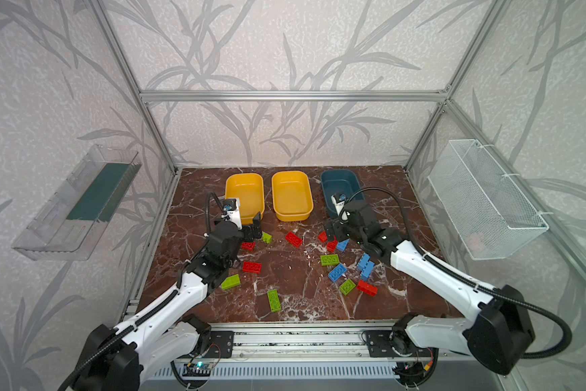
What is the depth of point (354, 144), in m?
1.181
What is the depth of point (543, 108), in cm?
64.0
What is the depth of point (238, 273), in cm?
89.6
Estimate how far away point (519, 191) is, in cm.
66.4
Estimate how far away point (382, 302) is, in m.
0.834
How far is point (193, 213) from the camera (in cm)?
106.3
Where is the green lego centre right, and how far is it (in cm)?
(326, 260), 90.9 cm
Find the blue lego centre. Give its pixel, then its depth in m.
(337, 272), 0.883 m
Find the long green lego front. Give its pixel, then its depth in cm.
(274, 300), 81.8 cm
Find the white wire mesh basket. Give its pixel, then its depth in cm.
(494, 216), 63.5 cm
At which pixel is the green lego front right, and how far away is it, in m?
(348, 286), 0.851 m
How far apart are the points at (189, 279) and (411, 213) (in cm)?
93.2
